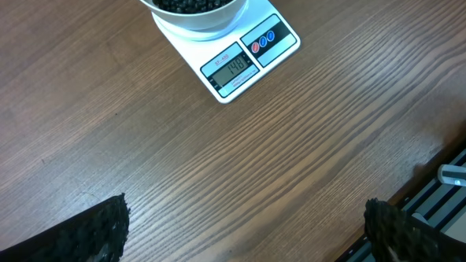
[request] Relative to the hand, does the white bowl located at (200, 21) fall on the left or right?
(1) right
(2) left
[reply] 2
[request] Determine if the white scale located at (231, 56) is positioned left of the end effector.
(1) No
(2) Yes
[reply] 2
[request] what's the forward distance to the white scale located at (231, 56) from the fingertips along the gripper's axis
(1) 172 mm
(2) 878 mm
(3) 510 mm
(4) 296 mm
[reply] 4
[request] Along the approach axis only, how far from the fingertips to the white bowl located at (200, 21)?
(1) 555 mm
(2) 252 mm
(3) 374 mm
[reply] 2
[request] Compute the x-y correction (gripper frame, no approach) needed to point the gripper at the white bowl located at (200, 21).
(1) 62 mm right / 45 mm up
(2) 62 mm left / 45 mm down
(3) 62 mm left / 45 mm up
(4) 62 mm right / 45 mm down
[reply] 3
